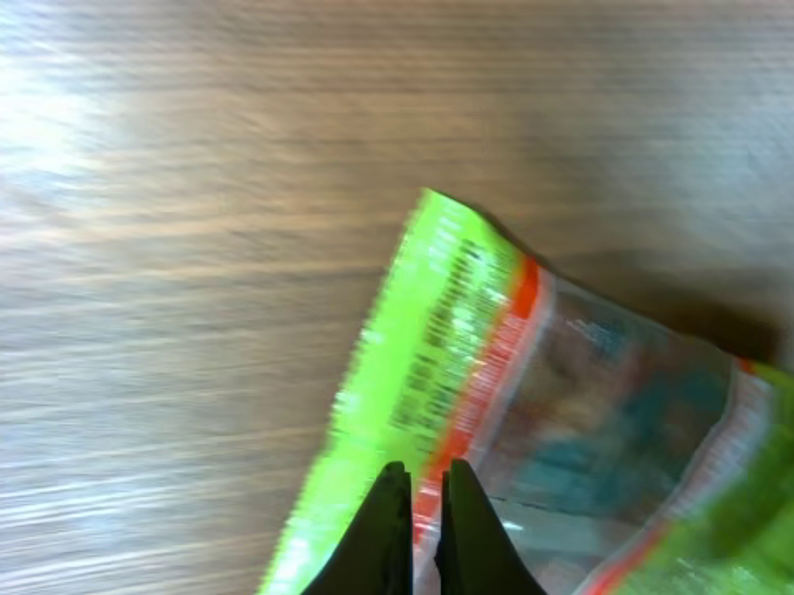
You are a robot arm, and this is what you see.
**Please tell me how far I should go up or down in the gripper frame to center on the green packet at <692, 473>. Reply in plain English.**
Move 4.1cm down.

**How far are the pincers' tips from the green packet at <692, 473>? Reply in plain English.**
It's 9.8cm.

